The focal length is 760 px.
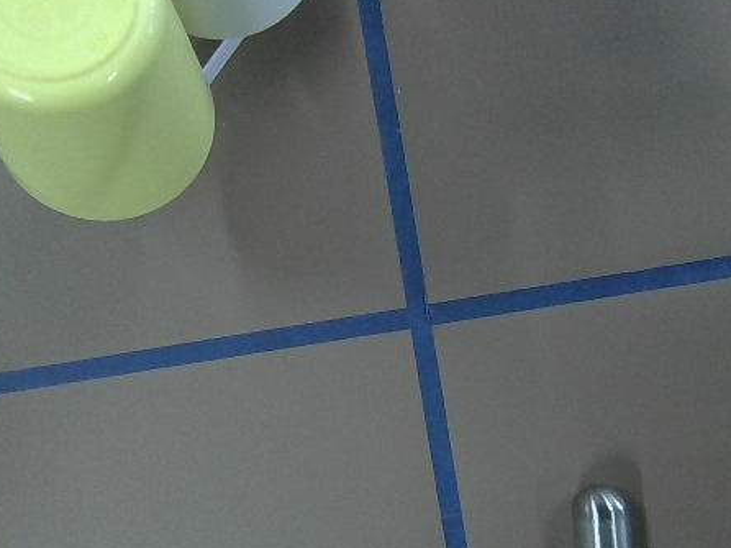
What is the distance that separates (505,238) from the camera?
13.57 inches

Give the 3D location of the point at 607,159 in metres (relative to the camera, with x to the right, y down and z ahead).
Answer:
(0.107, -0.050, 0.342)

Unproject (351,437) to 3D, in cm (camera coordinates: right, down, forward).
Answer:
(-0.6, 7.5, 34.8)

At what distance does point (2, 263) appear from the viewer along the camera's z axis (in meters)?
0.359

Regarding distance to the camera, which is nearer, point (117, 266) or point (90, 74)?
point (90, 74)

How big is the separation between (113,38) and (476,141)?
0.186 meters

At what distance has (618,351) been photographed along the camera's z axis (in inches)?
13.42

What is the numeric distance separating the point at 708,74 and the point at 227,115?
21.5cm

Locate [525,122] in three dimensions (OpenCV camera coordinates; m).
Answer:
(0.071, -0.067, 0.345)

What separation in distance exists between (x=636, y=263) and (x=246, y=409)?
0.189 metres

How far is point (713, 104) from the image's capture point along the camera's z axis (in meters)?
0.340

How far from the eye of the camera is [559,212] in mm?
343

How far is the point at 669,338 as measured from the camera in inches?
13.37

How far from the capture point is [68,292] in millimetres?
357

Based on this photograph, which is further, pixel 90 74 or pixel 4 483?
pixel 4 483

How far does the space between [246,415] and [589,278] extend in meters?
0.168

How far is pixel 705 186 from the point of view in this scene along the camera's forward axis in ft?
1.114

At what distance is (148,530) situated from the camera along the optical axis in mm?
354

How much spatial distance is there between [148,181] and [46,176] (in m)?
0.031

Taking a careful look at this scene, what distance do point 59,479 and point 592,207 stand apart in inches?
10.92

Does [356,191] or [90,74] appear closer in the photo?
[90,74]
